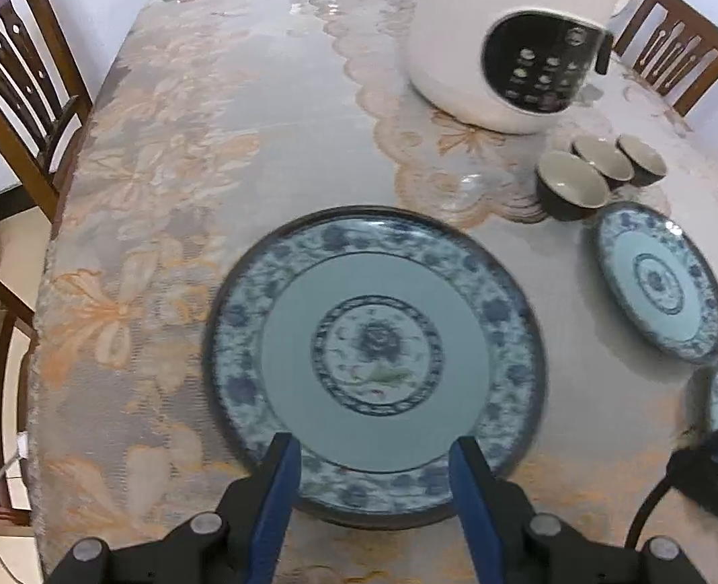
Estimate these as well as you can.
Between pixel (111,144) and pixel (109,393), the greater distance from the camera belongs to pixel (111,144).
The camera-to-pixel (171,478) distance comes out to 173 mm.
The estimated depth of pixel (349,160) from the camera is 297 mm.
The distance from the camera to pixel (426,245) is 240 mm.
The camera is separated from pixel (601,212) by 281 mm.
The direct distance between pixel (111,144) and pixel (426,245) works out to 281 mm.
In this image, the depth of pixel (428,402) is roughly 199 mm.
